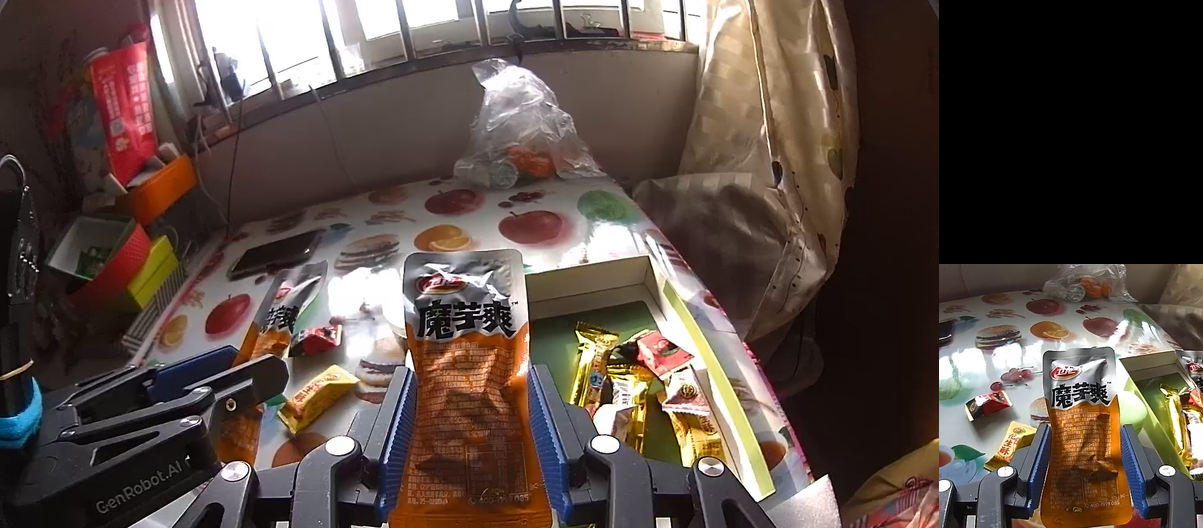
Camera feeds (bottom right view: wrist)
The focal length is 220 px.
what is distance of point (1064, 315) to the camera
Roughly is fine.
Answer: around 0.47 metres
As seen in the photo, which lies farther from the camera: point (959, 318) or point (1016, 494)?
Answer: point (959, 318)
Depth to point (1061, 297), please. Roughly is fine.
Answer: around 0.51 metres
For this image, is point (1158, 375) less than 0.26 metres away from the camera? (yes/no)
Answer: no
Compute the depth of point (968, 333) in camera coordinates. Roughly is fine.
Answer: around 0.40 metres
Estimate the camera's range to point (1024, 413). Roughly is fine.
Answer: around 0.29 metres
How far apart, point to point, are point (968, 333) and point (1064, 315)? Roughly is fine.
Answer: around 0.22 metres
